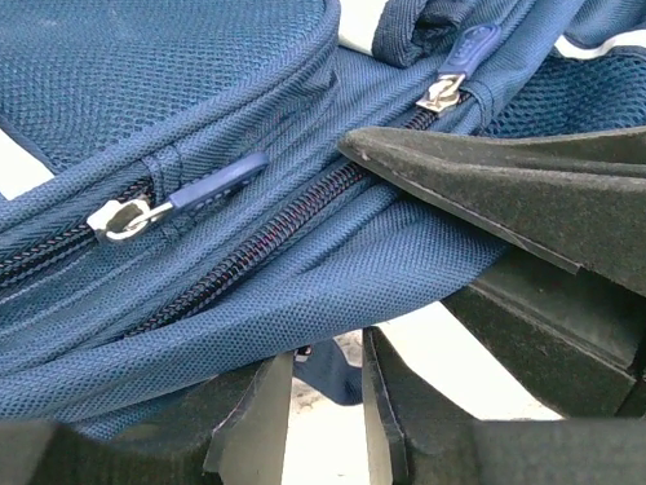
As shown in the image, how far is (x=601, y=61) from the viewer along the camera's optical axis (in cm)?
16.2

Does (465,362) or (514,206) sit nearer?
(514,206)

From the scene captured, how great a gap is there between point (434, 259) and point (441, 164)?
2.0 centimetres

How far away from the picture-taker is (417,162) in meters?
0.11

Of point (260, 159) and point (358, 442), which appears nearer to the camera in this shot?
point (260, 159)

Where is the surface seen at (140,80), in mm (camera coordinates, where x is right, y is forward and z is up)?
(-42, 121, 37)

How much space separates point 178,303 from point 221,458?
4.9 centimetres

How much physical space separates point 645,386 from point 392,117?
0.09 metres

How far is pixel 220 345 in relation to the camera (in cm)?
10.5

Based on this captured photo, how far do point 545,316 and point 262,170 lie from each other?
71 millimetres

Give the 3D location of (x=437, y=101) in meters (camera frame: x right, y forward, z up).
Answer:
(0.032, 0.143, 0.039)

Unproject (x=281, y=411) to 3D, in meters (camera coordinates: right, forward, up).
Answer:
(-0.010, 0.124, -0.042)

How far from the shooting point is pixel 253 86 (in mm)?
115

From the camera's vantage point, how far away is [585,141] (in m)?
0.13

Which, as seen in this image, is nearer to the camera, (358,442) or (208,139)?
(208,139)

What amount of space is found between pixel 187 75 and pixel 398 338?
0.730ft

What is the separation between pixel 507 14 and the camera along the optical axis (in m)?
0.16

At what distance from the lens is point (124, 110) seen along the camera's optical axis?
4.57 inches

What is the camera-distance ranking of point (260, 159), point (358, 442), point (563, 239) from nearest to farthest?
point (563, 239) < point (260, 159) < point (358, 442)

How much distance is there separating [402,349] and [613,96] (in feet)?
0.62

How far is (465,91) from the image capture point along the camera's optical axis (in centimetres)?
14.5

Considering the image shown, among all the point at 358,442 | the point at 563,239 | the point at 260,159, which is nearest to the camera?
the point at 563,239

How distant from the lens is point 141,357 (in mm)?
104
